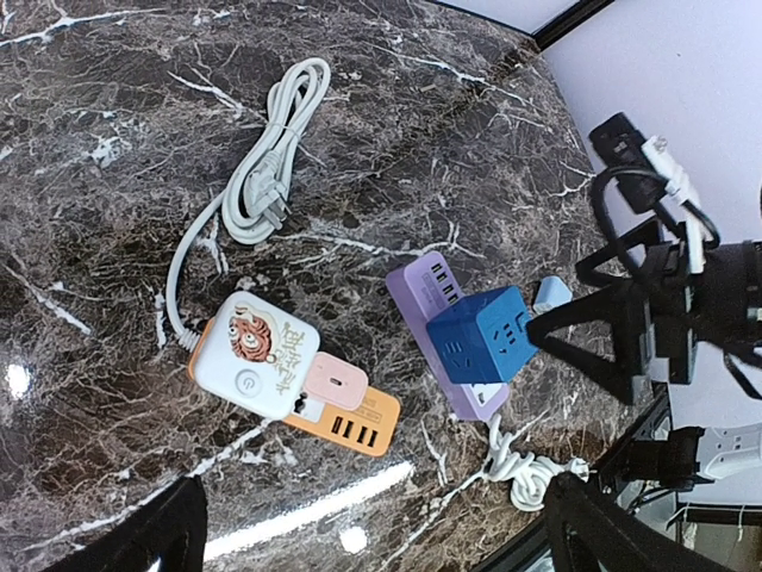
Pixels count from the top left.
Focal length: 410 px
> Which direction, right or left, takes the gripper farther from the blue plug cube @ (480, 340)?
left
> How should the gripper move sideways to line up with the purple power strip @ (422, 286): to the left or to the right?
right
